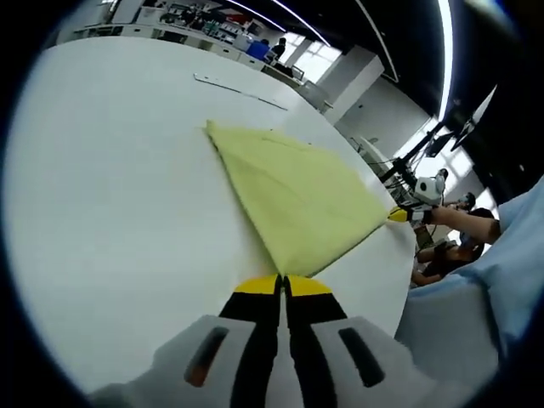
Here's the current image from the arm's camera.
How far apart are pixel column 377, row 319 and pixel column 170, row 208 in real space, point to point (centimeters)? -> ~24.8 centimeters
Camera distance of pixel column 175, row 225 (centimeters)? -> ~10.8 centimeters
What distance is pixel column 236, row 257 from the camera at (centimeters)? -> ~12.3 centimeters
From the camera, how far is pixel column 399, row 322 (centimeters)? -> ~17.6 centimeters
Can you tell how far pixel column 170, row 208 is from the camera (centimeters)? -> ~11.3 centimeters
